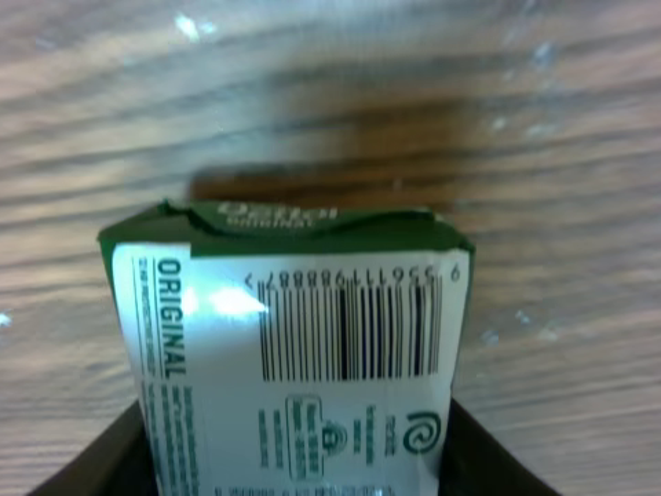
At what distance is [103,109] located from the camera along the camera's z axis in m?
0.090

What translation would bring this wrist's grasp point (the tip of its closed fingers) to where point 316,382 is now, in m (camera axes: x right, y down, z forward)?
(0.005, -0.015, -0.031)

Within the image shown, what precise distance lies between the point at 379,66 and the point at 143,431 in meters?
0.078

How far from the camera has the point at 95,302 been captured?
0.345ft

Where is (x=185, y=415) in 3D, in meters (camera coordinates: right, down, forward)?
(-0.021, 0.025, 0.064)

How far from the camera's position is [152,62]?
0.087 m

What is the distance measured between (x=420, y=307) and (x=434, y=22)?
0.183 ft

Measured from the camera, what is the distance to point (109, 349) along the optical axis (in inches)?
4.32

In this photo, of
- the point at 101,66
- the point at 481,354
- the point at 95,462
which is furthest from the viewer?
the point at 481,354

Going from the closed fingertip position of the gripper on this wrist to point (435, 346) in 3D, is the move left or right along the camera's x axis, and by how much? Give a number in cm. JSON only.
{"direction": "right", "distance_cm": 2.2}

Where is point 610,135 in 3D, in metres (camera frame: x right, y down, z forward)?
(0.055, -0.022, 0.092)

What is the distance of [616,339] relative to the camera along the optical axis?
10.8cm

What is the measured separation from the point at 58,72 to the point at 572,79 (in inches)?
4.01

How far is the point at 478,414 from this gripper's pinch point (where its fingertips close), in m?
0.050

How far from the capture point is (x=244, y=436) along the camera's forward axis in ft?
0.214

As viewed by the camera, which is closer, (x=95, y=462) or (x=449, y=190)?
(x=95, y=462)

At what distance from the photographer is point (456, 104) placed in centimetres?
9.0

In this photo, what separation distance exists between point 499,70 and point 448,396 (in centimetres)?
6.1

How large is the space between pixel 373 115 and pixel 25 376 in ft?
0.365

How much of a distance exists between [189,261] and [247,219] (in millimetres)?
17

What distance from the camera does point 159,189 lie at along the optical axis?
95 mm

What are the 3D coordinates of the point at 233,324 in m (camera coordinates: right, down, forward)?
(-0.013, 0.011, 0.061)

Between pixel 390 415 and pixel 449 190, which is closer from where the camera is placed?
pixel 390 415

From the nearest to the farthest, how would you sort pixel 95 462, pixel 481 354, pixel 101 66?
pixel 95 462 → pixel 101 66 → pixel 481 354

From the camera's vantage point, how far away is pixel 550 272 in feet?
0.335

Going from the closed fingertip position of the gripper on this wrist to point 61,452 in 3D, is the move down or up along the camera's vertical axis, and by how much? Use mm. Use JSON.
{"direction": "down", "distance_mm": 24}

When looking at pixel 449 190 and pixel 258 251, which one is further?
pixel 449 190
